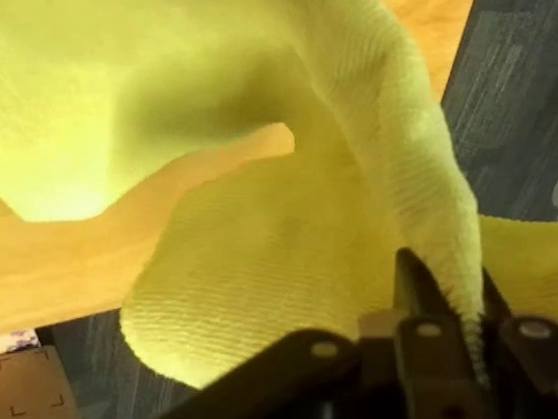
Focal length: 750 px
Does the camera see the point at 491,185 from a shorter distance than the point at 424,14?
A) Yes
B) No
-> B)
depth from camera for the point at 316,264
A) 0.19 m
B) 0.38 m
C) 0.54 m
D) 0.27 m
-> A)
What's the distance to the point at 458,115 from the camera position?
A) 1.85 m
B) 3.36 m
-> A)
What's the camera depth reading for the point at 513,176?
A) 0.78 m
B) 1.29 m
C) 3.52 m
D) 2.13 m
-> D)
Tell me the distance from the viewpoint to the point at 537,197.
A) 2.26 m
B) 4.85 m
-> A)
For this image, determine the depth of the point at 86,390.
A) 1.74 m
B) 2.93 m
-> A)
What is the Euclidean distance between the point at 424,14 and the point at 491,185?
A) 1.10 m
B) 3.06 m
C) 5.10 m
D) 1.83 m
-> D)
